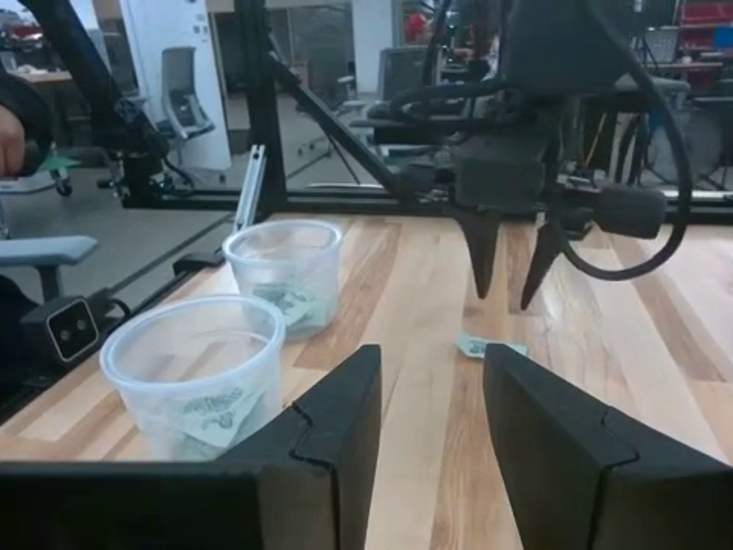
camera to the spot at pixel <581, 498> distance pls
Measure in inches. 2.4 in.
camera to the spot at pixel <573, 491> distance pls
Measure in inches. 2.5 in.
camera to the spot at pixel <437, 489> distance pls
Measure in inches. 11.5 in.
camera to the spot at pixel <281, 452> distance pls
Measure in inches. 2.4 in.
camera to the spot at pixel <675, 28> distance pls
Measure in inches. 138.2 in.
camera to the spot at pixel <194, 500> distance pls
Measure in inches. 1.4 in.
